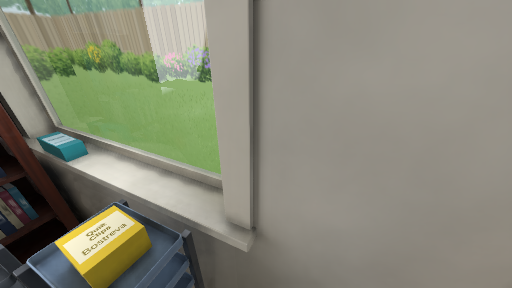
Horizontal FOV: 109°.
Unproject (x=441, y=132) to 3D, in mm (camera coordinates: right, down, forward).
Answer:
(225, -14, 223)

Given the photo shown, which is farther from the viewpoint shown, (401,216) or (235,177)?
(235,177)

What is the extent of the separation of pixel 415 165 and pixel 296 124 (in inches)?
6.69

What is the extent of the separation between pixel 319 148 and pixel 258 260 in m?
0.40

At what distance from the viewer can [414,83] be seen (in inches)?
8.44

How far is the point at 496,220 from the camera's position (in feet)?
0.78

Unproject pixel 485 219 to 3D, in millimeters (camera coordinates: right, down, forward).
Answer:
(304, 100, 244)

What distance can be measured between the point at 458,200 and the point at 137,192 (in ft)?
2.33

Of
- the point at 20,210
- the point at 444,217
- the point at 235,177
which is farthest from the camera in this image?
the point at 20,210

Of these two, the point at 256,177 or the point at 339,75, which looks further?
the point at 256,177

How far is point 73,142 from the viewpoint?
0.72 meters

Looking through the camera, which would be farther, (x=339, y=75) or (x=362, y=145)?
(x=362, y=145)

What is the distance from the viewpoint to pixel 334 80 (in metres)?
0.25

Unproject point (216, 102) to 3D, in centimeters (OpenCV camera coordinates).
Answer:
(-7.0, -7.4, 32.6)

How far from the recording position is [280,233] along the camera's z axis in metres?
0.43

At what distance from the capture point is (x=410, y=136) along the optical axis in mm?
239

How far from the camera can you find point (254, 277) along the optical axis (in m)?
0.57

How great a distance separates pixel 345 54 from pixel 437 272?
38.3cm

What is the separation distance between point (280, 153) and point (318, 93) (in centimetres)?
12.2

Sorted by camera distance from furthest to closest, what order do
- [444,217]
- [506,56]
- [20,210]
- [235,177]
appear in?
[20,210], [235,177], [444,217], [506,56]

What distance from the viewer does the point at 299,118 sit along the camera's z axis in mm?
290

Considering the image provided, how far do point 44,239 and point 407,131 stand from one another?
1705 mm

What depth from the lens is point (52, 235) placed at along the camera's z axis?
3.498 ft
